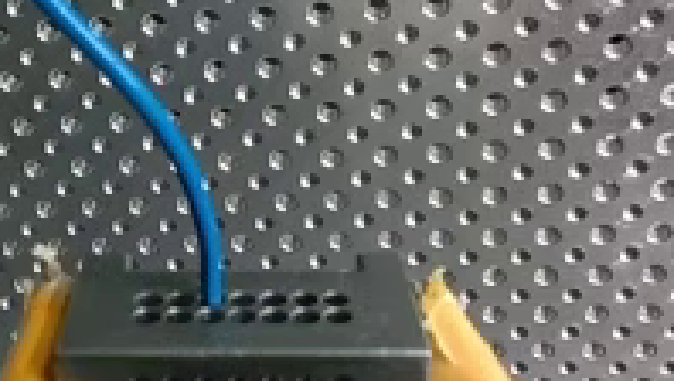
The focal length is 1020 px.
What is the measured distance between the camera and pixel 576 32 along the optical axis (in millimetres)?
361

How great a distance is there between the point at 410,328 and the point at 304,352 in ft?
0.042

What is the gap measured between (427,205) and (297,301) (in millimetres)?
286

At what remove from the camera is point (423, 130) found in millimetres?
386

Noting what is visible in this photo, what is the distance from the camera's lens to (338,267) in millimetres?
425

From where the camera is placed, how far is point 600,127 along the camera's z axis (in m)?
0.383

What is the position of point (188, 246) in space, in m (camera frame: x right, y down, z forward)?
(-0.062, 0.024, 0.424)

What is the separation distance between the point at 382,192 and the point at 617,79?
9.5cm

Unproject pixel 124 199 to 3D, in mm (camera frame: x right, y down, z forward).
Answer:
(-86, 4, 410)

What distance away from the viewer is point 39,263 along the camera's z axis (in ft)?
1.414

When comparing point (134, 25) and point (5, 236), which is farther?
point (5, 236)

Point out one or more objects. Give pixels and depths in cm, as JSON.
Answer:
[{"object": "black connector", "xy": [243, 331], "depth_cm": 11.5}]

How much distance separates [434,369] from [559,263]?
0.310 m

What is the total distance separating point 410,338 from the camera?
115mm

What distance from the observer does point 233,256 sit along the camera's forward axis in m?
0.425

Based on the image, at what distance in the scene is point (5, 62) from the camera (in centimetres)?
37.5

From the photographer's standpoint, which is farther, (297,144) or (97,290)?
(297,144)

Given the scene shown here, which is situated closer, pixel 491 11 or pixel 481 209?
pixel 491 11
